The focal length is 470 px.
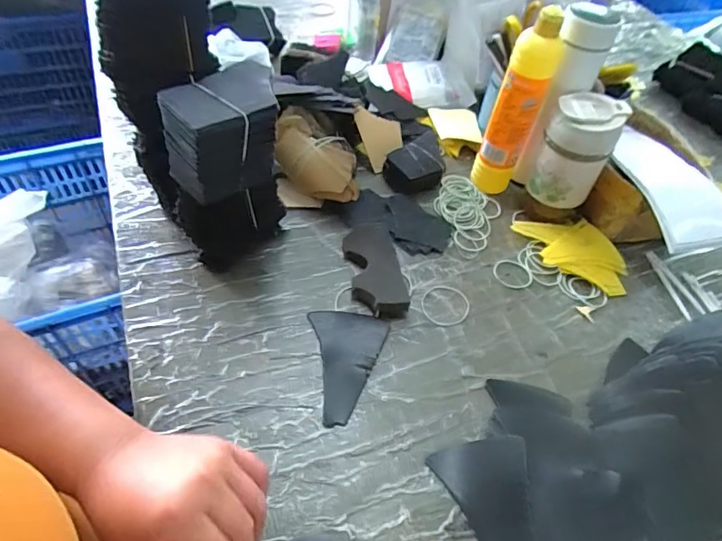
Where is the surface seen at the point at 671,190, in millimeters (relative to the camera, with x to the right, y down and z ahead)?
(393, -101, 585)

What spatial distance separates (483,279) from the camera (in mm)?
557

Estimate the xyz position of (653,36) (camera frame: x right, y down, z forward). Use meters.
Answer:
(0.625, -0.500, 0.990)

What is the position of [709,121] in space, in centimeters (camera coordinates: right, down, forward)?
(61.0, -26.1, 80.6)

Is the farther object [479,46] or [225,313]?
[479,46]

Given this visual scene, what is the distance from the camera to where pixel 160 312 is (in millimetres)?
484

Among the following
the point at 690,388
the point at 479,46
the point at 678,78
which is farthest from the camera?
the point at 678,78

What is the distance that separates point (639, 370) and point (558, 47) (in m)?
0.352

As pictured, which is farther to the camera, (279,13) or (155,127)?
(279,13)

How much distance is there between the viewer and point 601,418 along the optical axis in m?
0.452

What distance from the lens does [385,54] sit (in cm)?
81.9

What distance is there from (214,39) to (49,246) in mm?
543

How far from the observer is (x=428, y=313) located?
519 millimetres

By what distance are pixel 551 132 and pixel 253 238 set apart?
365 millimetres

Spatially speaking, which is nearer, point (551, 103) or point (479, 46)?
point (551, 103)

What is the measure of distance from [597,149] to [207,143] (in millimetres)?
427

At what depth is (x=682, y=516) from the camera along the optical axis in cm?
39.4

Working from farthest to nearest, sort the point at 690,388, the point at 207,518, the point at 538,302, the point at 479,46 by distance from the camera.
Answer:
the point at 479,46, the point at 538,302, the point at 690,388, the point at 207,518

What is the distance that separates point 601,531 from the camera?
0.384m

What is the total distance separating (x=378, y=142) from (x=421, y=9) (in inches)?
11.84

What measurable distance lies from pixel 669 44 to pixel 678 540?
3.325 feet

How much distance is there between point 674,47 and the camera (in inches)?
38.90

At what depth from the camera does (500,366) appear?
1.582ft
